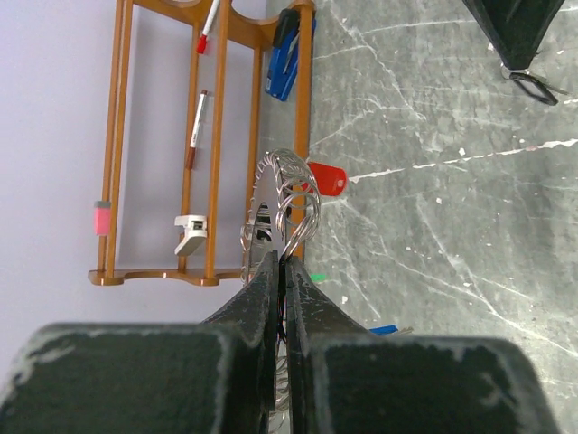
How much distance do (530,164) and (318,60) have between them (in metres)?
0.40

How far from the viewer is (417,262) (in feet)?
1.40

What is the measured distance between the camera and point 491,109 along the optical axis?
1.199ft

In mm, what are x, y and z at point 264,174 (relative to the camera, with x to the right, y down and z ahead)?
(-14, -25, 202)

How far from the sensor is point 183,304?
680 millimetres

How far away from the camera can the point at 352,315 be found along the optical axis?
0.51 m

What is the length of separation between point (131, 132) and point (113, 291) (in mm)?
278

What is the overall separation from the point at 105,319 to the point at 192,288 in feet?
0.53

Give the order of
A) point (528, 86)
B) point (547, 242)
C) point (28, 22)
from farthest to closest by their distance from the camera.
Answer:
point (28, 22) > point (528, 86) > point (547, 242)

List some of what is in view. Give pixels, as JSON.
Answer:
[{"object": "green tag", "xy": [316, 276]}, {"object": "keyring", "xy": [282, 193]}, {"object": "red-tagged key", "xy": [325, 176]}]

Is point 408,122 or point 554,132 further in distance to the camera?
point 408,122

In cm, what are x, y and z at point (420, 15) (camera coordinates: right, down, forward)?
(16.8, -25.8, 44.5)

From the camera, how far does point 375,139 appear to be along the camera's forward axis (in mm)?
494

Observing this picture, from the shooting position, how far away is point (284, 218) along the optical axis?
152mm

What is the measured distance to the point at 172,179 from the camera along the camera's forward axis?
659 mm

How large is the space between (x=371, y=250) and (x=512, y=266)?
180mm

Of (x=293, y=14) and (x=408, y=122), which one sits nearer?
(x=408, y=122)

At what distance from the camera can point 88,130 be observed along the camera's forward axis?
0.58 meters
